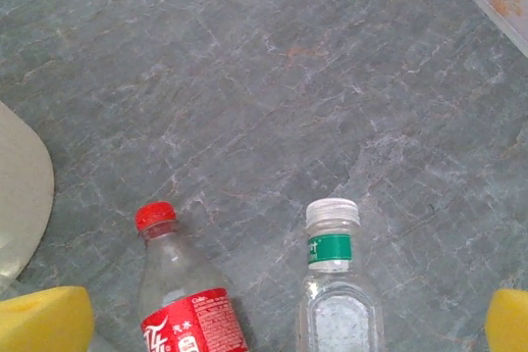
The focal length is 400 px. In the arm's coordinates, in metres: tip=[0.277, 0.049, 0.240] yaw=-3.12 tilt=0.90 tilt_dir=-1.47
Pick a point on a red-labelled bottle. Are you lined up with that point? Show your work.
Red-labelled bottle: pixel (191, 324)
Where the gripper would land if it went straight down: (318, 331)
Offset right in the image ≈ -0.080 m
Offset up in the image ≈ 0.004 m
Image right, in the arm's axes = (cos(yaw), sin(yaw)) = (cos(-3.12), sin(-3.12)) = (-1.000, -0.022)
Image up, in the arm's axes = (-sin(yaw), cos(yaw)) = (0.022, -1.000)
Move = offset right · image right + offset up · image up = -0.080 · (-1.000, -0.022) + 0.004 · (0.022, -1.000) = (0.080, -0.002) m
New position = tip + move = (0.277, 0.049) + (0.080, -0.002) = (0.357, 0.047) m
Length of the move = √(0.080² + (-0.002)²) = 0.080 m
Lined up (within 0.02 m)? 0.080 ≥ 0.02, so no
